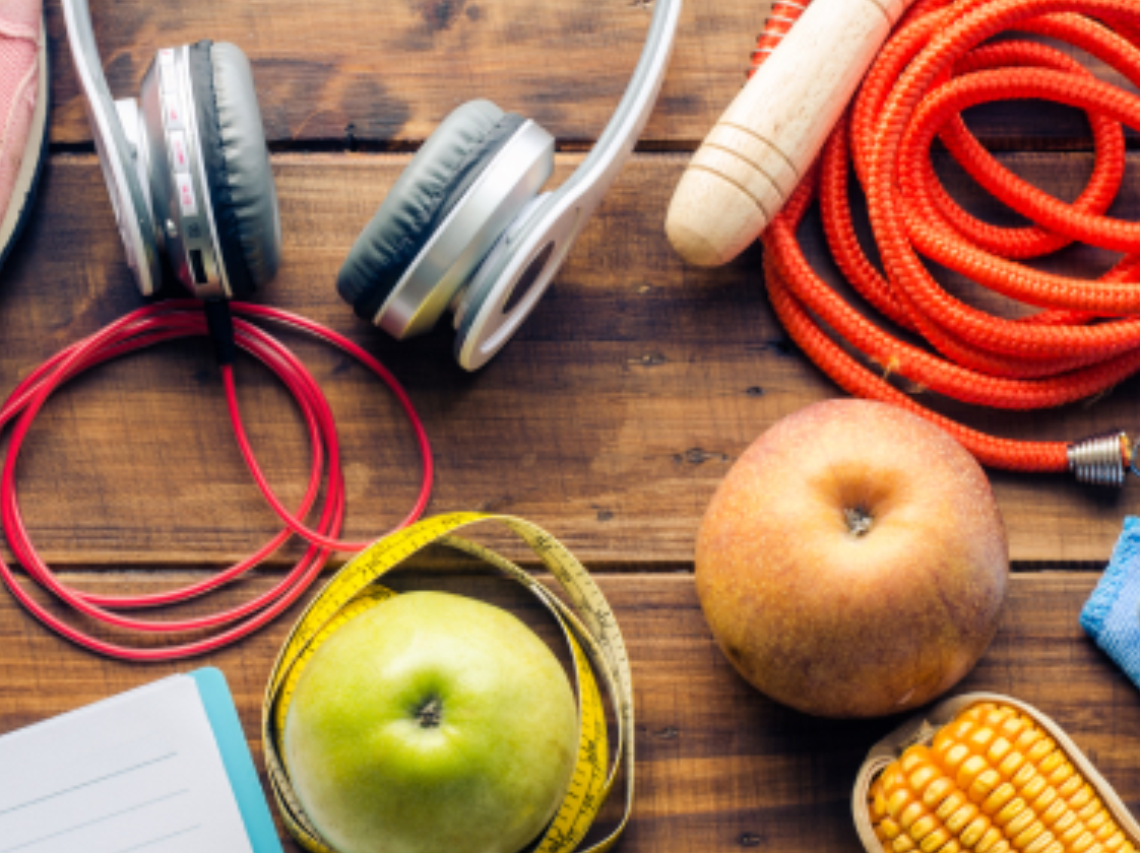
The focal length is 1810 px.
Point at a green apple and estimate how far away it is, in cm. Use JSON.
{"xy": [431, 735], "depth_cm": 42.9}
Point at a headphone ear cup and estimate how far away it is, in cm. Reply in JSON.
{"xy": [236, 166], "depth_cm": 45.8}
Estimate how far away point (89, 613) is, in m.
0.491
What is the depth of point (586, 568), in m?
0.498
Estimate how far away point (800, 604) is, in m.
0.444
